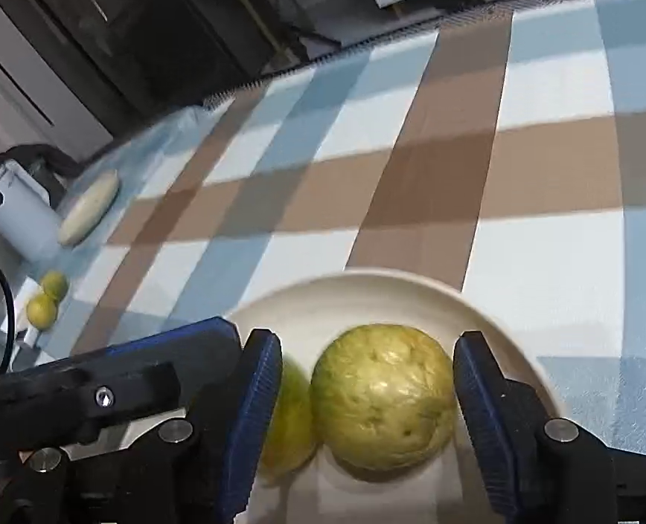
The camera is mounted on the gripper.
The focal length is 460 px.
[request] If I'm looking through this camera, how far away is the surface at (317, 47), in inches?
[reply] 79.5 inches.
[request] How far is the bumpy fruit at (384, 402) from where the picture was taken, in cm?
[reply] Around 11.4 centimetres.
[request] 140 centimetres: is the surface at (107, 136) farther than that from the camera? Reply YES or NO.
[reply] YES
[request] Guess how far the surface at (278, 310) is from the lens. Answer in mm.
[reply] It's 186 millimetres away.
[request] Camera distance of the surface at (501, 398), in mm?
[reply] Depth: 86 millimetres.
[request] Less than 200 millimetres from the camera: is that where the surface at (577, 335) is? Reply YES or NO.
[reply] YES
